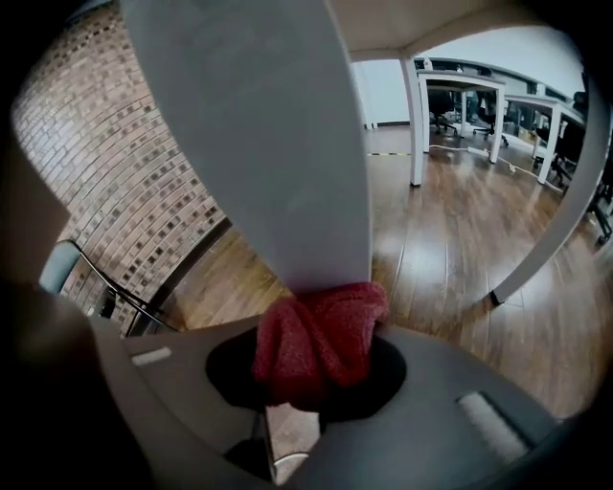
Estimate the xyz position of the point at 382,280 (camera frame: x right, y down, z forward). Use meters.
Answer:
(0.239, 0.130, 0.446)

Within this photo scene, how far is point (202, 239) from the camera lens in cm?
90.8

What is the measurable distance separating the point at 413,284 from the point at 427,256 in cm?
13.7

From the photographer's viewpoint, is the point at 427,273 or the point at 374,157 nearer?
the point at 427,273

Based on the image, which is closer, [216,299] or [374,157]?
[216,299]

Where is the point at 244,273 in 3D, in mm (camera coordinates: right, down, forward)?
(-328, 154, 668)

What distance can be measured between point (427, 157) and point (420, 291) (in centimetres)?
131.3

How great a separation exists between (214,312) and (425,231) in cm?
99.9

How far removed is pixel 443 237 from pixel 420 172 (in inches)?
18.15

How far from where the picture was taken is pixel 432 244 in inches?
18.31

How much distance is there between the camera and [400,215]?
2.030ft

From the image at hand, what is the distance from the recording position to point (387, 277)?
44.8cm

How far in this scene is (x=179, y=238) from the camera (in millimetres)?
774

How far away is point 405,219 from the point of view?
1.951ft

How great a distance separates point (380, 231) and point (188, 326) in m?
1.022

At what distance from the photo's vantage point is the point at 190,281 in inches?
29.81

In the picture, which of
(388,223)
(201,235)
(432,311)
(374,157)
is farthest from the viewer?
(374,157)

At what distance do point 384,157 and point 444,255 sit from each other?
1.173 m

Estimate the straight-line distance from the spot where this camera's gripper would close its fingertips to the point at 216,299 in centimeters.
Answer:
70.3

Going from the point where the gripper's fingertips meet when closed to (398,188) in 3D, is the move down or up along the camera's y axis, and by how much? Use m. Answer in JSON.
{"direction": "up", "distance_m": 0.385}

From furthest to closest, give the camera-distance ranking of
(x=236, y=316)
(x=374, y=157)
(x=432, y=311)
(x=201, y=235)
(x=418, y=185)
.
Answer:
(x=374, y=157), (x=201, y=235), (x=418, y=185), (x=236, y=316), (x=432, y=311)

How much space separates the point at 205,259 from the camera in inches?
34.37

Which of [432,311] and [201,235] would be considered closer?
[432,311]

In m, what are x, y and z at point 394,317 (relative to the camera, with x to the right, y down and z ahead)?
(0.240, 0.218, 0.357)

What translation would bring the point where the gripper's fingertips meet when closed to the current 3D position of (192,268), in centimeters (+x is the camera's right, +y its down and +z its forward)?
(-83.5, 13.5, 74.8)

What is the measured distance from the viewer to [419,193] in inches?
27.08

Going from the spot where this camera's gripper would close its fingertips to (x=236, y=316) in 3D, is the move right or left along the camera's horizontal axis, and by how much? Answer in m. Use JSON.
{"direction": "left", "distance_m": 0.298}
